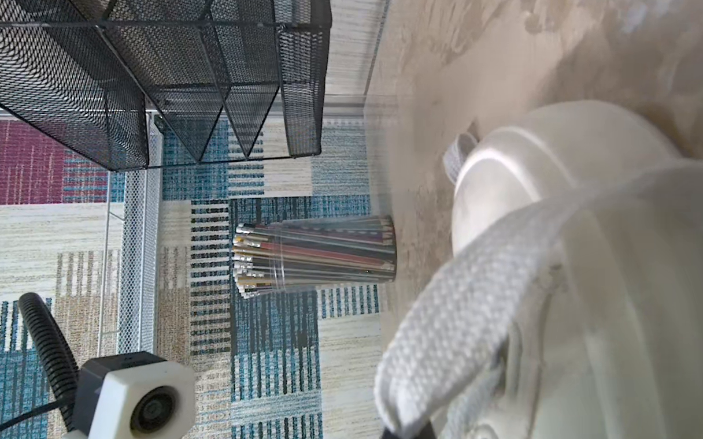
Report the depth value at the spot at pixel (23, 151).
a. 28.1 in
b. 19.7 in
a. 28.1 in
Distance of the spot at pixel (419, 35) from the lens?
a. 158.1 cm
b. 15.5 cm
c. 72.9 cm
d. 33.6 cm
d. 33.6 cm
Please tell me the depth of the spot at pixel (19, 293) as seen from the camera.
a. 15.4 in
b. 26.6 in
b. 26.6 in
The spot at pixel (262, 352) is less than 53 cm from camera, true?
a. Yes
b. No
b. No
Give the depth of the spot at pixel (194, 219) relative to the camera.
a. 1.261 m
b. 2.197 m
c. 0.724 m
c. 0.724 m
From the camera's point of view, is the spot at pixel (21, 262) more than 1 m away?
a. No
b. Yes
a. No
